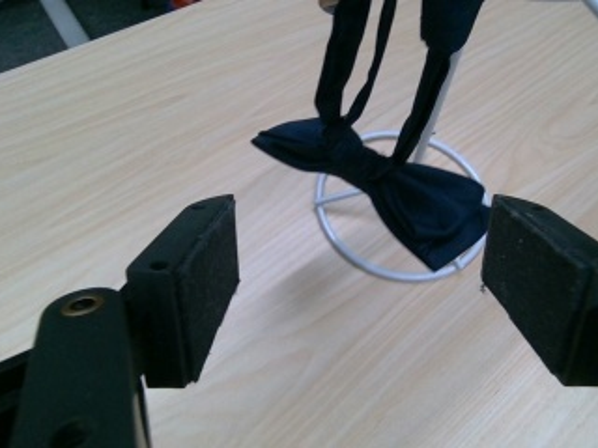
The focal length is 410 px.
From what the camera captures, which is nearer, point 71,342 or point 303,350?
point 71,342

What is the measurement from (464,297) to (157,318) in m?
0.249

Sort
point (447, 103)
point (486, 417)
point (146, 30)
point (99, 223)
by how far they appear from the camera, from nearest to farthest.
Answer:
point (486, 417), point (99, 223), point (447, 103), point (146, 30)

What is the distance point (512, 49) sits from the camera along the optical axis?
40.3cm

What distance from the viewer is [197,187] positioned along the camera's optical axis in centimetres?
32.4

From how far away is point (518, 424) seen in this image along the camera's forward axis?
0.236 m

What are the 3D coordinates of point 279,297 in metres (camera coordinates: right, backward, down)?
(-0.013, -0.279, 0.050)

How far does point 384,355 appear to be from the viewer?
0.258 meters

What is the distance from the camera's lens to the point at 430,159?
0.333 m

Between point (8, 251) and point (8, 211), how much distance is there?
0.033 meters

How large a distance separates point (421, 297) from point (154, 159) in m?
0.234

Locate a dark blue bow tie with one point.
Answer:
(380,183)

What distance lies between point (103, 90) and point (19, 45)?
135.3 centimetres

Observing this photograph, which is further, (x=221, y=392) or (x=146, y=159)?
(x=146, y=159)

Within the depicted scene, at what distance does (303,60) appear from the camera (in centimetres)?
39.6

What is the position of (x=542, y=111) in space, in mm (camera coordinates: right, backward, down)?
(230, -361, -107)

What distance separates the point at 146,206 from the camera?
0.317 meters

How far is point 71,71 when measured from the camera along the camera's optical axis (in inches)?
15.31
